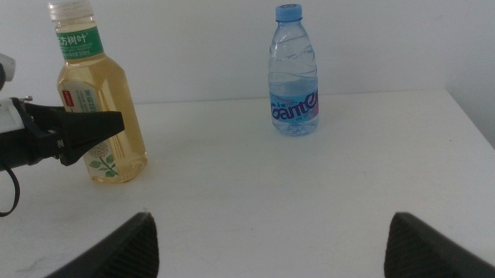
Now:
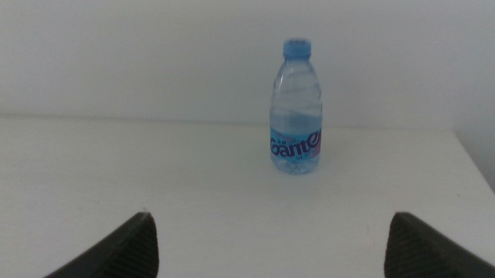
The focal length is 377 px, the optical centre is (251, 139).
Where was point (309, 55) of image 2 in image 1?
[300, 19]
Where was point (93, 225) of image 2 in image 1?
[113, 190]
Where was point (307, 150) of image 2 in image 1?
[306, 111]
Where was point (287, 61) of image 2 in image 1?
[280, 26]
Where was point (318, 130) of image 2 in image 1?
[314, 91]
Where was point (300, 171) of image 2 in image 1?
[301, 132]
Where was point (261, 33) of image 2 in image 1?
[256, 10]
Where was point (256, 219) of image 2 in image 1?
[262, 174]
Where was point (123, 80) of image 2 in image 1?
[130, 68]
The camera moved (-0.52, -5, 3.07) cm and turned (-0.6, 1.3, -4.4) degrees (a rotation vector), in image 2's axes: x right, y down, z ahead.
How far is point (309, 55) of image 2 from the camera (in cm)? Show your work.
Same point in image 1: (300, 19)
Lens distortion: small
Corrected for the turn = (300, 19) rotated by (0.6, -1.3, 4.4) degrees = (301, 19)
Shift in y = 19 - 55 = -36 px
Pixels from centre = 19 - 139 = -120 px
Depth = (focal length * move down - pixels from centre * move ahead) / shift = (377 * (-5) - (-120) * 3.07) / (-36) = (-1885 - (-368.4)) / (-36) = -1516.6 / (-36) = 42.1 cm
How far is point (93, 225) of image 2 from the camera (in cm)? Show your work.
Same point in image 1: (113, 190)
Lens distortion: small
Corrected for the turn = (113, 190) rotated by (0.6, -1.3, 4.4) degrees = (100, 175)
Shift in y = 175 - 225 = -50 px
Pixels from centre = 175 - 139 = 36 px
Depth = (focal length * move down - pixels from centre * move ahead) / shift = (377 * (-5) - 36 * 3.07) / (-50) = (-1885 - 110.52) / (-50) = -1995.52 / (-50) = 39.9 cm
